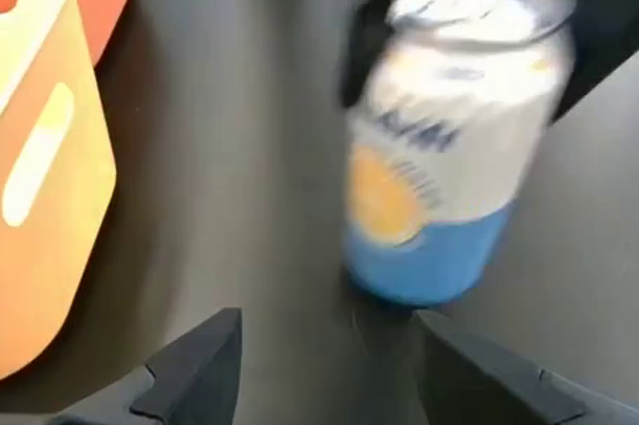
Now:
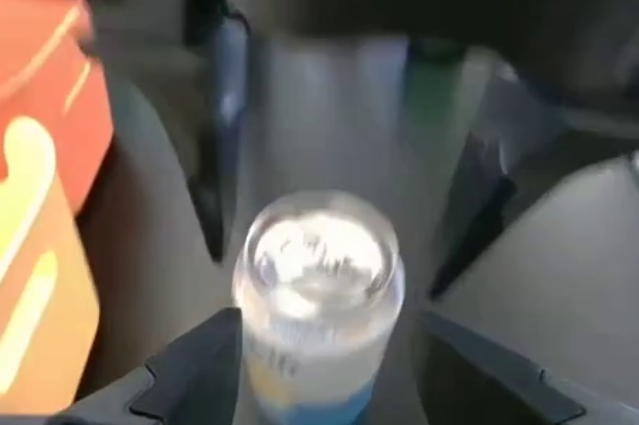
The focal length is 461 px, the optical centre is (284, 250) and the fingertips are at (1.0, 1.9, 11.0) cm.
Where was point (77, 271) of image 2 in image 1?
[94, 114]
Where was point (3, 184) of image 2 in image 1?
[10, 11]
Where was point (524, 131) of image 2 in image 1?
out of view
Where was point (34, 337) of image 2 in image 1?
[50, 174]
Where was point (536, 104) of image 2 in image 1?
out of view
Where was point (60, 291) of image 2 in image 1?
[77, 128]
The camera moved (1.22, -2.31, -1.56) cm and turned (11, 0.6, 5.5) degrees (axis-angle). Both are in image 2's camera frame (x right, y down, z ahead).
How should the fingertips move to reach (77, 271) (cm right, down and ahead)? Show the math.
Same point in image 1: (94, 114)
Lens distortion: small
Corrected for the turn = (94, 114) rotated by (-11, -0.6, -5.5) degrees = (87, 224)
Shift in y = 224 - 271 = -47 px
Pixels from centre = 224 - 250 = -26 px
Depth = (focal length × move down - pixels from centre × move ahead) / shift = (461 × (-2.31) - (-26) × (-1.56)) / (-47) = (-1064.91 - 40.56) / (-47) = -1105.47 / (-47) = 23.5 cm
Right of the camera = (x - centre x) × depth / focal length = (77 - 284) × 23.5 / 461 = -10.6 cm
Down from the camera = (y - centre y) × depth / focal length = (271 - 250) × 23.5 / 461 = 1.1 cm
Offset = (right, down, depth) - fingertips = (-10.6, 1.1, 23.5) - (1.0, 1.9, 11.0) = (-11.6, -0.8, 12.5) cm
Between the fingers? no
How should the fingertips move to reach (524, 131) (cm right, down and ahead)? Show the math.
Same point in image 1: out of view, so can't triangulate
Depth ≈ 12.8 cm
Right of the camera ≈ 6.8 cm
Down from the camera ≈ -3.4 cm
Offset = (right, down, depth) - fingertips = (6.8, -3.4, 12.8) - (1.0, 1.9, 11.0) = (5.8, -5.3, 1.8) cm
Between the fingers? no
